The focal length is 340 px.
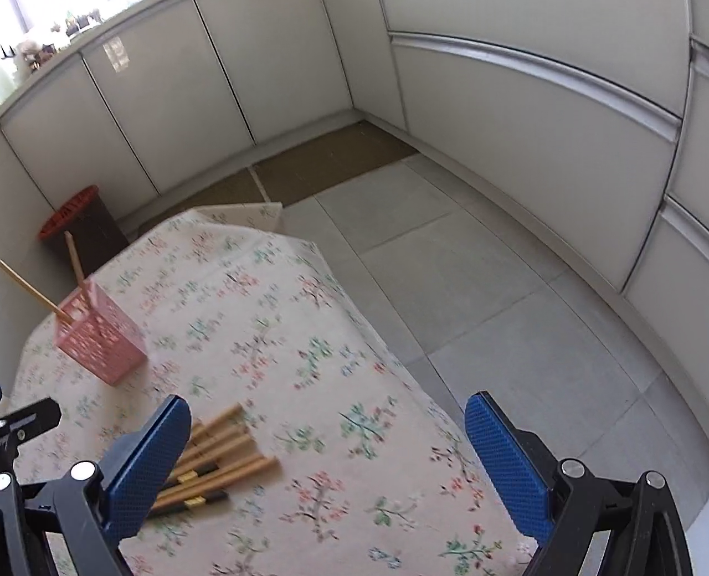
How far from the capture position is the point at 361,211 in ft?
2.88

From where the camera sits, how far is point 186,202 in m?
1.15

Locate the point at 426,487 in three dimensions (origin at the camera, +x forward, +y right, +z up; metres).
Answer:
(0.214, 0.055, -0.143)

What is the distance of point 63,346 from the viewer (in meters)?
0.27

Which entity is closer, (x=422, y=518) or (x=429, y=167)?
(x=422, y=518)

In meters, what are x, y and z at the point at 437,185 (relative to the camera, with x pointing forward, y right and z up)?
(0.893, 0.230, 0.282)

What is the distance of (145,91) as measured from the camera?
82.4cm

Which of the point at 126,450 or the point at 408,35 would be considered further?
the point at 408,35

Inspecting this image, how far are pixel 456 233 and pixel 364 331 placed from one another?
0.50 m

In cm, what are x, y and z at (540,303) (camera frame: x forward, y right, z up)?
(59.0, 36.1, -2.7)

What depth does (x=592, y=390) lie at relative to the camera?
45.7 cm

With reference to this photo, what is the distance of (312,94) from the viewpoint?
1.10 meters

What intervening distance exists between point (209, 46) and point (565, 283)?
3.934 ft

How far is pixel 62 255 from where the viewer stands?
79.0 cm

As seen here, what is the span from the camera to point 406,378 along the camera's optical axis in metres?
0.32

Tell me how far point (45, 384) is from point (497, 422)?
0.61 metres

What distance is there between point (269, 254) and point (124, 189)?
98.6cm

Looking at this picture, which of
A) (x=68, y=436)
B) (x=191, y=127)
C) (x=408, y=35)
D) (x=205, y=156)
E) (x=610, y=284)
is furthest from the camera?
(x=205, y=156)

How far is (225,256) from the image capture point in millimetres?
445

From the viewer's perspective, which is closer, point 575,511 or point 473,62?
point 575,511

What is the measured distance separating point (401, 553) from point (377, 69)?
3.574 ft

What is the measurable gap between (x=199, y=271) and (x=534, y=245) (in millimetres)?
669

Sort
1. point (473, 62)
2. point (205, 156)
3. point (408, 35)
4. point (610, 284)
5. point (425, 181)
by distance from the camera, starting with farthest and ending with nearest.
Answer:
point (205, 156) > point (425, 181) > point (408, 35) > point (473, 62) > point (610, 284)
